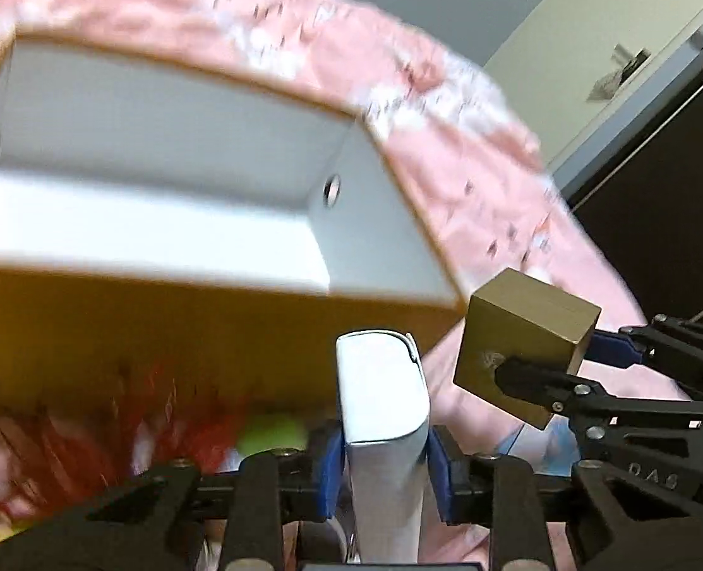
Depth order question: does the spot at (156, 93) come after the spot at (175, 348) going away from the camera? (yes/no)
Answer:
Yes
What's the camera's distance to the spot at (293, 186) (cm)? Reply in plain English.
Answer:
From the lens, the spot at (293, 186) is about 41.8 cm away.
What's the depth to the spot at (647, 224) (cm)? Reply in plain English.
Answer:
Relative to the camera, the spot at (647, 224) sits at a depth of 173.1 cm.
